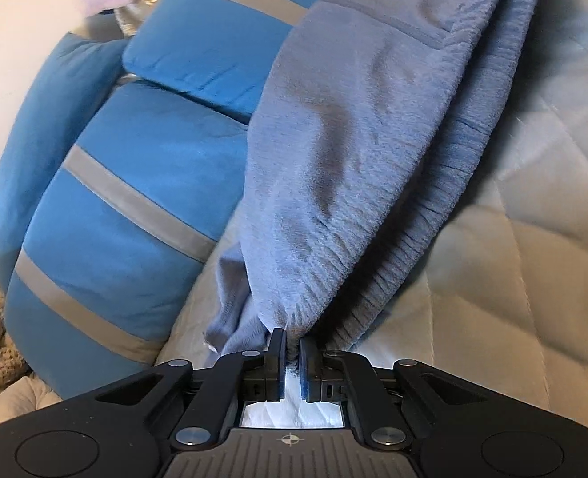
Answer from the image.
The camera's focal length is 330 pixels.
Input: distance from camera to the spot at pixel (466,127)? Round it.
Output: It's 0.11 m away.
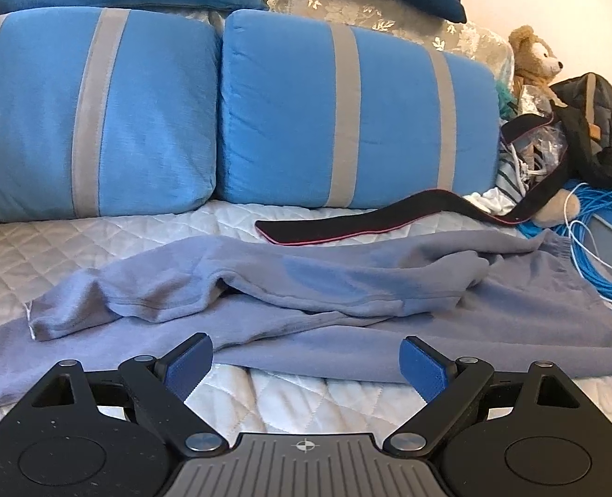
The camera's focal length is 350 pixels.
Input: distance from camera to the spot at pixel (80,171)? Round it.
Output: It's 0.39 m away.
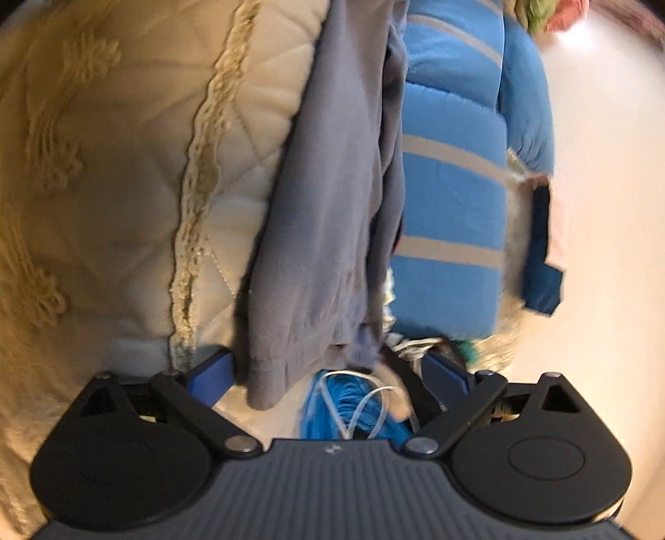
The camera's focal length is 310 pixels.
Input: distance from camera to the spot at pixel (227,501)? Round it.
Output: It's 0.04 m away.
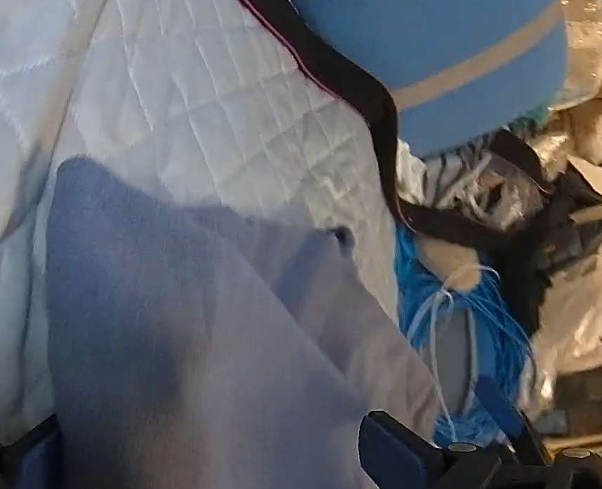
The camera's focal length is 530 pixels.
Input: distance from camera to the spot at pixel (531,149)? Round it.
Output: It's 0.76 m away.
